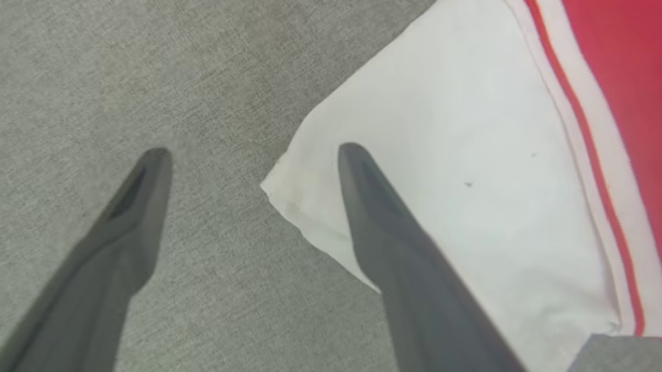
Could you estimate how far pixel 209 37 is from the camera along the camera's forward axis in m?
0.172

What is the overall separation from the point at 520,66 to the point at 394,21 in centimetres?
5.3

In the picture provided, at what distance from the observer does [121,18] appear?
0.173 meters

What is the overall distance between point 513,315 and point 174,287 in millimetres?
142

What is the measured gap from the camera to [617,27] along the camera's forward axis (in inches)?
6.73

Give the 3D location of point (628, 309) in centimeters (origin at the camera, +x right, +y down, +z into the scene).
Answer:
(11.8, 4.9, 18.6)

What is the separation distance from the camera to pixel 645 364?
194mm

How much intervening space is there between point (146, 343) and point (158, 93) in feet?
0.368

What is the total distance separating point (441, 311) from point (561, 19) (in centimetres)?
15.0

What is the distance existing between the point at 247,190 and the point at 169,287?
0.056m

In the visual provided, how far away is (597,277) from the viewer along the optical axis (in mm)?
186

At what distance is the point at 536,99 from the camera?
0.173m

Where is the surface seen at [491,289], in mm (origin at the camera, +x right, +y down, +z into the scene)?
(64, 41, 185)

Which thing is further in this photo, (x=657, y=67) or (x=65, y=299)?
(x=657, y=67)

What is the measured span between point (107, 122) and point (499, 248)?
176mm

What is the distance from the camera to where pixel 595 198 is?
0.179 metres

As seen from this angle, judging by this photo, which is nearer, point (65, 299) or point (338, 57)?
point (65, 299)

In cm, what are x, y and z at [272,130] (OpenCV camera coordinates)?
(-2.5, -2.4, 17.6)

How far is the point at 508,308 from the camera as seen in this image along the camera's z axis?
0.187 meters

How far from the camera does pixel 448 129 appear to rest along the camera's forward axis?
0.175 metres

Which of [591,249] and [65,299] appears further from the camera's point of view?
[591,249]
